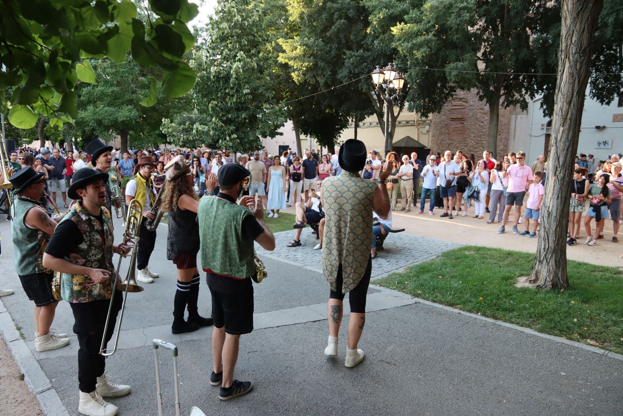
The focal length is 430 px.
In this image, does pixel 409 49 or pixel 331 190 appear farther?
pixel 409 49

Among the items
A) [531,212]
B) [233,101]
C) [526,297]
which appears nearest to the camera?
[526,297]

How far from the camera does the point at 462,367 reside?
158 inches

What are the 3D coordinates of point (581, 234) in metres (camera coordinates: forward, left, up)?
(10.12, -6.34, -0.61)

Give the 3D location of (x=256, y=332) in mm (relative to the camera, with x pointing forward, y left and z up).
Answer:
(4844, 614, -1397)

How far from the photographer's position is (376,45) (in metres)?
21.1

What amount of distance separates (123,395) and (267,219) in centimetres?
898

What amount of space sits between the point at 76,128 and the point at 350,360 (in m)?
25.5

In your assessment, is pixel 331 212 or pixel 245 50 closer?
pixel 331 212

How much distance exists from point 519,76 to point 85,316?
72.5 ft

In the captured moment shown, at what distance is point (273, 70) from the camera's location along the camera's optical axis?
2452 centimetres

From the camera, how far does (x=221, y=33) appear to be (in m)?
12.2

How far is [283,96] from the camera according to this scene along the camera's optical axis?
29.5 meters

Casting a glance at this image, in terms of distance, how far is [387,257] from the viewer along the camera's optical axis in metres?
8.07

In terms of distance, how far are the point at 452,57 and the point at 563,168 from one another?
14.6m

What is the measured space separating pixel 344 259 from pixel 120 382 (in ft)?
7.37

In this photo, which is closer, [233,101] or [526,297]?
[526,297]

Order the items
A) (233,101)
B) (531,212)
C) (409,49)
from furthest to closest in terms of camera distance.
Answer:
(409,49), (233,101), (531,212)

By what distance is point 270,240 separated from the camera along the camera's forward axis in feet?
10.8

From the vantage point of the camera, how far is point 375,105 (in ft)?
80.4

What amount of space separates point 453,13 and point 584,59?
14.1 metres

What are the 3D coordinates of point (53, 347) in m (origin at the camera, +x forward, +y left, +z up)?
(4.38, 2.62, -1.42)

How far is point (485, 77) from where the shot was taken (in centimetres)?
1986
